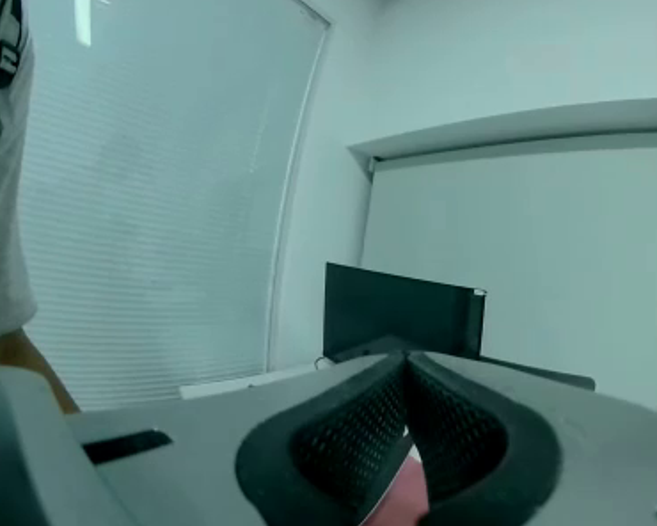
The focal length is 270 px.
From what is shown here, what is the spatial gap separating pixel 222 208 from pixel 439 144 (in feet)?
3.07

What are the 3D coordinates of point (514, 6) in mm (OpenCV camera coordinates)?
(720, -1081, 626)

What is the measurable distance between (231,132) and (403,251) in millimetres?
890

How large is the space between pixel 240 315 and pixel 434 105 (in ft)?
3.88

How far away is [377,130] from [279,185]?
1.720 feet

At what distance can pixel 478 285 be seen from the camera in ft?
2.95

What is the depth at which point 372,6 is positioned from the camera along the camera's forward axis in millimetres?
1261

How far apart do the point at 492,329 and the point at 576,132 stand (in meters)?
0.79

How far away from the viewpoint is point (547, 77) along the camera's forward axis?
1.833ft

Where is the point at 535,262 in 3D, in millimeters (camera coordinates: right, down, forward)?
(686, 21, 734)

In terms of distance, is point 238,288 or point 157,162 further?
point 238,288

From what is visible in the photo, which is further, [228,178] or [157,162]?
[228,178]

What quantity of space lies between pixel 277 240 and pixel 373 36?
1.37m

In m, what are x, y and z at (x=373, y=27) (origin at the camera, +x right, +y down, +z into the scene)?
(0.202, -1.481, 1.298)

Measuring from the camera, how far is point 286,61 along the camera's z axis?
1.07 meters

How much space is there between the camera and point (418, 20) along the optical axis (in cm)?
103.9

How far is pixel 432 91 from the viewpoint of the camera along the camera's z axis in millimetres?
934

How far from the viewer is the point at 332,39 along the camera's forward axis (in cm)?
116.5

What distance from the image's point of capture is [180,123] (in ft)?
2.91

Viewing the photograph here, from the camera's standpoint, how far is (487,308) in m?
0.87
